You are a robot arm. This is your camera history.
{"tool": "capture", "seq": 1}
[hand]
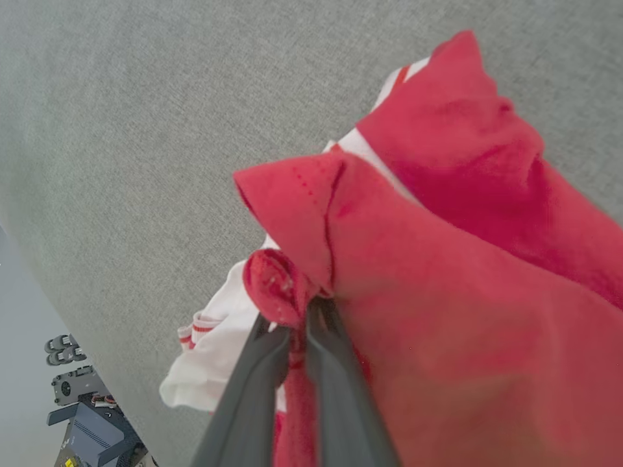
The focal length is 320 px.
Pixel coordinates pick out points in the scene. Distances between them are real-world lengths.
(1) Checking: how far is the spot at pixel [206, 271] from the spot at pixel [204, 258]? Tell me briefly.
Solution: Around 0.7 cm, point to point.
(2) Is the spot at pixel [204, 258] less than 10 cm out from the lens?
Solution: no
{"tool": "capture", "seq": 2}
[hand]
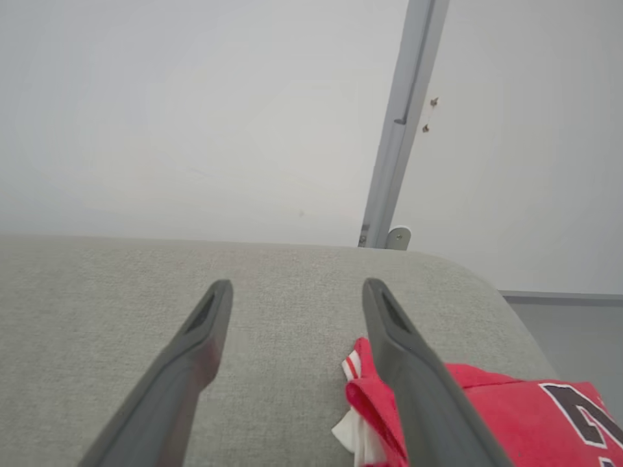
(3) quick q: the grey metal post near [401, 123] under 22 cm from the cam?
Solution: no
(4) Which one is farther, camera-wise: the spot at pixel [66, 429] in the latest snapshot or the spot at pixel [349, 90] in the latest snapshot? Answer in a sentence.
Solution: The farther one is the spot at pixel [349, 90] in the latest snapshot.
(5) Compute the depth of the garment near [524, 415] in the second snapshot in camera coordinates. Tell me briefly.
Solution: Around 21.3 cm.
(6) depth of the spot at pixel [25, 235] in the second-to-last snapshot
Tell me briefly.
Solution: 23.5 cm from the camera.
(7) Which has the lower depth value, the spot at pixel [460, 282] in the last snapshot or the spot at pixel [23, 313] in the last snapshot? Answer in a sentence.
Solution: The spot at pixel [23, 313] in the last snapshot is closer.
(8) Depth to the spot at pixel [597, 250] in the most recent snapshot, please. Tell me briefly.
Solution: Depth: 74.2 cm.
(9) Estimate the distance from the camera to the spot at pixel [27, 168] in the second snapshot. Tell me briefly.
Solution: 42.3 cm or so.
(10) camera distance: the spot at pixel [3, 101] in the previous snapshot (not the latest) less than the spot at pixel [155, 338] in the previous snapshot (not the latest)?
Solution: no
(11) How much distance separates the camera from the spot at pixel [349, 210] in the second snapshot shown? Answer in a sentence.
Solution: It's 54.5 cm away.
